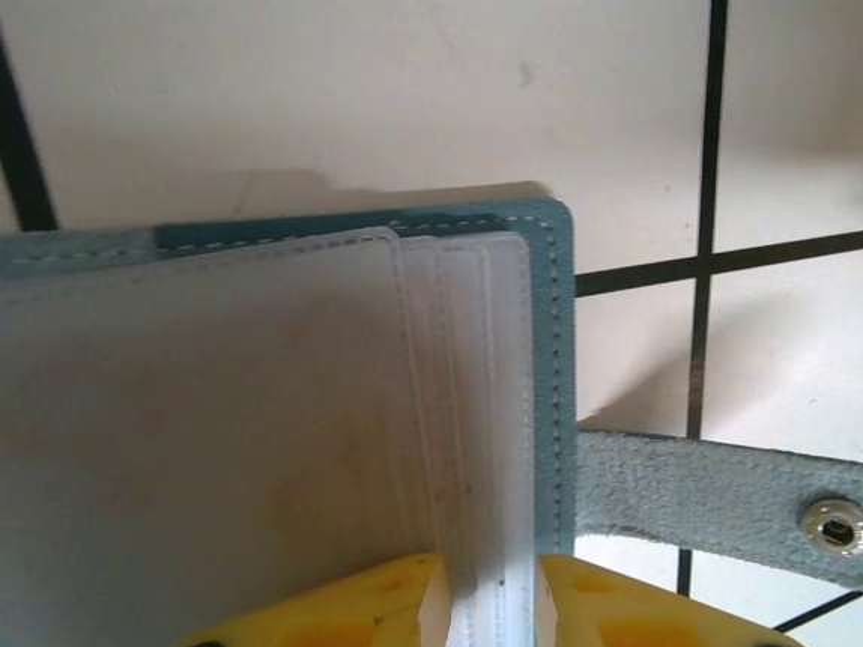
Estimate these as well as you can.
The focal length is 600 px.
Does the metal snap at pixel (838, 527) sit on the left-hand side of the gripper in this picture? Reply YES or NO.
NO
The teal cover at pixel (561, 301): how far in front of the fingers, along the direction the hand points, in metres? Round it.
0.02
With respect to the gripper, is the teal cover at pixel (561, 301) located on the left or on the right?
right
